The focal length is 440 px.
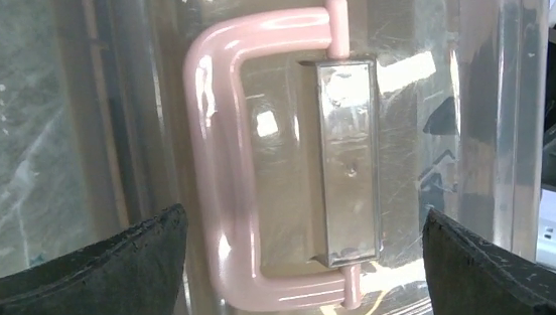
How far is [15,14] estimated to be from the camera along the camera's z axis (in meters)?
0.31

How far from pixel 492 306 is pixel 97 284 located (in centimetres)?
8.0

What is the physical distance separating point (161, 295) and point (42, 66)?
0.864 ft

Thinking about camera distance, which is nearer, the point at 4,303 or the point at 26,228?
the point at 4,303

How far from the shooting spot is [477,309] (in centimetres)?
9.0

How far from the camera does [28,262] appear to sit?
1.094 feet

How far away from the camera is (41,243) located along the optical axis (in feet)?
1.11

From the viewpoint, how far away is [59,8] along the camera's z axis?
0.33m

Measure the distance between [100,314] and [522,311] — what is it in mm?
82

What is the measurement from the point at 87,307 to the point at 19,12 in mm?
295

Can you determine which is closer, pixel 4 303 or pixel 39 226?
pixel 4 303

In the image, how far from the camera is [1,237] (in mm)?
320

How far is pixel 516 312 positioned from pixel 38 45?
34.6 cm

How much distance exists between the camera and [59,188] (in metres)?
0.34

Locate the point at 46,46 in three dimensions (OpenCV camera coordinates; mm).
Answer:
(-164, -79, 328)

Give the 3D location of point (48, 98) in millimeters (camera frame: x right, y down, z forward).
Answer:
(-165, -43, 333)

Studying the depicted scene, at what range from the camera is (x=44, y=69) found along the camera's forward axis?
12.96 inches

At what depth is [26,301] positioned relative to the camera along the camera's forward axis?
0.239ft

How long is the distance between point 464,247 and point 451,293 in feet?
0.05

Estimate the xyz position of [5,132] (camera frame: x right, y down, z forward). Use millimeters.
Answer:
(-186, -17, 316)
